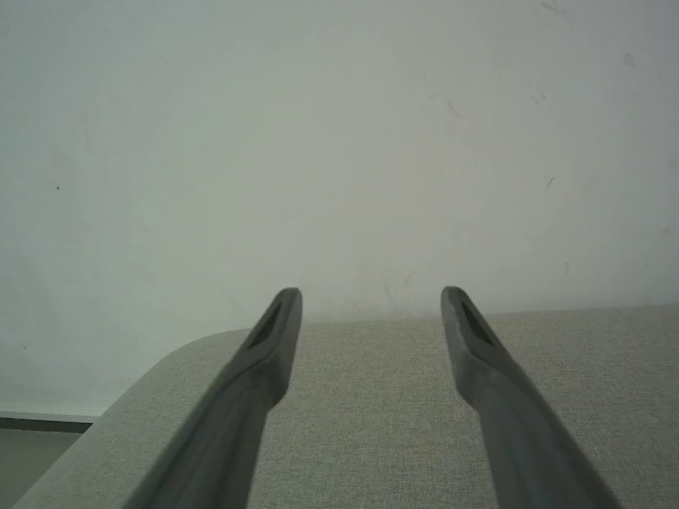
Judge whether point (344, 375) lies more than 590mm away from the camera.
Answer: No.
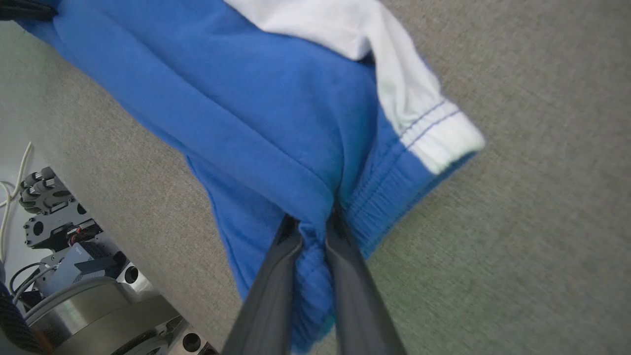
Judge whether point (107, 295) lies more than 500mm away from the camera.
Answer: No.
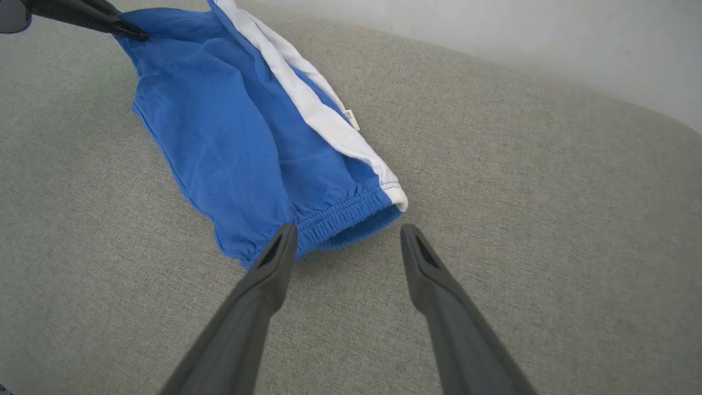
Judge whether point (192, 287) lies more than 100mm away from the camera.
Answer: Yes.
